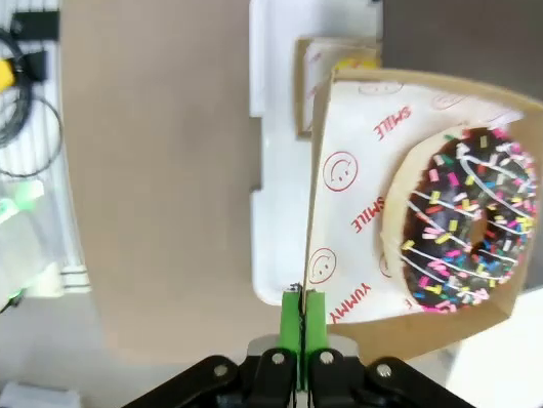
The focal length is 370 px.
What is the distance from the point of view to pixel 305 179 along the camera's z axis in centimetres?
51.4

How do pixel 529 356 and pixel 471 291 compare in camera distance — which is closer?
pixel 471 291

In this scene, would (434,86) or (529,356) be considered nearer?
(434,86)

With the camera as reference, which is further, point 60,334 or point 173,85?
point 60,334

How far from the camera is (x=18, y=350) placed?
1492 mm

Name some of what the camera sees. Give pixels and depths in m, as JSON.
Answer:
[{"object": "cardboard box", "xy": [364, 211], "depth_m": 0.171}]

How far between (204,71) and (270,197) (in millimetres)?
192

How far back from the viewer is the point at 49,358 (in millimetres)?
1536

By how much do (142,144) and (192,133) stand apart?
0.222ft

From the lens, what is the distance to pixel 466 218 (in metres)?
0.153

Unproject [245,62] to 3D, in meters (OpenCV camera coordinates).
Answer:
(-0.035, -0.184, 0.459)

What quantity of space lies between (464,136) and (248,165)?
1.216 feet

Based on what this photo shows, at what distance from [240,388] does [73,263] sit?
67.8 centimetres

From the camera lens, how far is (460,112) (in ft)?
0.547

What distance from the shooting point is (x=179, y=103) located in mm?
463

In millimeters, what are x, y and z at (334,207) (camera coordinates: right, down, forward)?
(28, 2, 167)

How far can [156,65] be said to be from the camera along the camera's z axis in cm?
44.2

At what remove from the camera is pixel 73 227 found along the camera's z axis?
2.057ft
